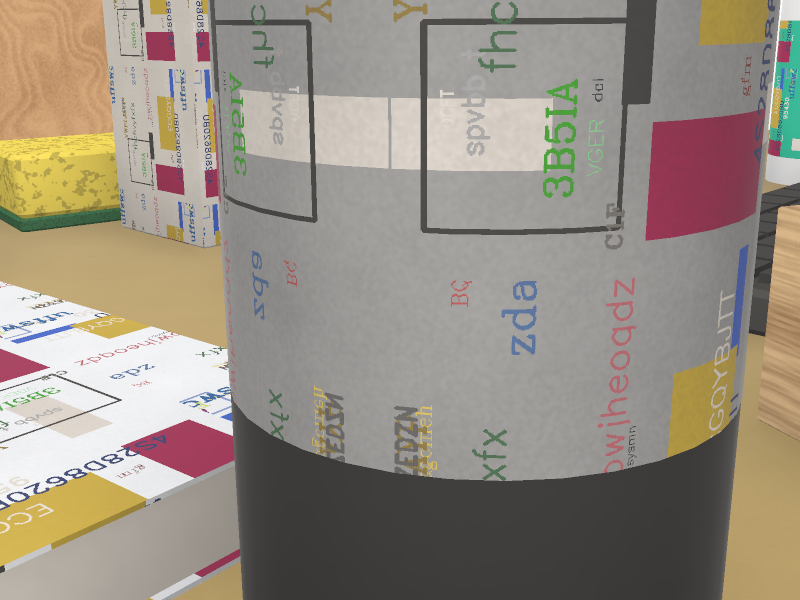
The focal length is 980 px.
Prompt: I want to know how far the surface at (21, 315) is from the camera.
Response: 25.0 cm

Prompt: Estimate how far the surface at (321, 442) lies from the surface at (284, 275) in the physical scene.
Response: 2.1 cm

Prompt: Estimate, in the real 3D scene, the distance from the surface at (408, 495) to the surface at (65, 573).
Response: 6.2 cm

Prompt: farther from camera: the surface at (408, 495) or the surface at (65, 573)?
Response: the surface at (65, 573)

Prompt: Need depth of the surface at (700, 553) from the camera.
Response: 13.0 cm

Prompt: How far is it from the surface at (118, 255) over to the surface at (700, 553)?
Response: 31.2 cm

